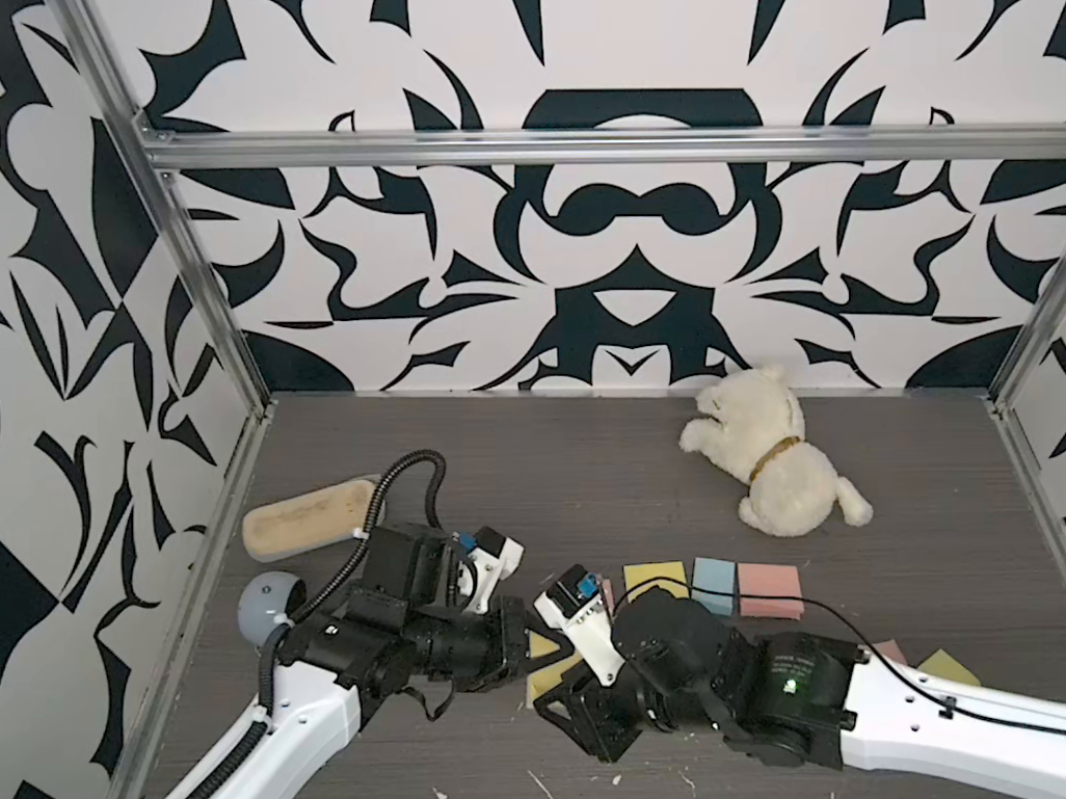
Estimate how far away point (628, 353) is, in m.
1.210
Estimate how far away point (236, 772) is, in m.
0.474
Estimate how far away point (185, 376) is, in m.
1.069
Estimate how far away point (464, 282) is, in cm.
109.3
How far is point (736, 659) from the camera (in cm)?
55.2
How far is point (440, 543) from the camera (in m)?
0.653
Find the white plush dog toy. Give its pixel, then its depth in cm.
(751, 425), 105.4 cm
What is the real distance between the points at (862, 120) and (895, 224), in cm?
16.2
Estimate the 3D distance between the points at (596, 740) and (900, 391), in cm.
88.2
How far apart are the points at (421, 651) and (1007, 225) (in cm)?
92.4
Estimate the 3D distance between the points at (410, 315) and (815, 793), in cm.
81.8
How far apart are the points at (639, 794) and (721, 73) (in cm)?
80.6
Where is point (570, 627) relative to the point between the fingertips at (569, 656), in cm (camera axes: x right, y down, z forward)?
0.6, -5.4, -13.3
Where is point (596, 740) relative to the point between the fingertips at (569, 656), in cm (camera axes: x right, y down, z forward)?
2.7, 2.9, -15.5
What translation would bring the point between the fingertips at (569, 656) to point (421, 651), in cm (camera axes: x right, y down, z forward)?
-12.0, -2.8, -10.6
